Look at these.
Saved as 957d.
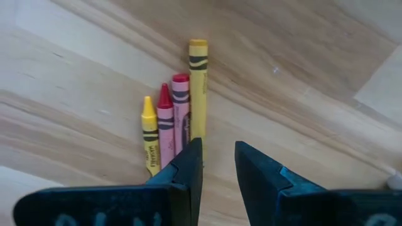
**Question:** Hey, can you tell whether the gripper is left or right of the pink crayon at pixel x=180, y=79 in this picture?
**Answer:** right

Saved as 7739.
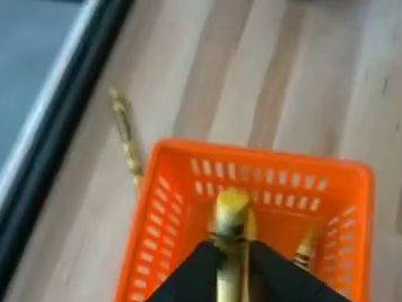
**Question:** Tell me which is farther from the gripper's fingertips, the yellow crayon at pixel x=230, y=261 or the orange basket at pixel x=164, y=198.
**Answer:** the orange basket

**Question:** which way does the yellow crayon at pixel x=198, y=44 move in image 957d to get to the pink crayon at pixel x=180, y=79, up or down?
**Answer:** down

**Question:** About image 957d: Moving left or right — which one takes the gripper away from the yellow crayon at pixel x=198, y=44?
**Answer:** right

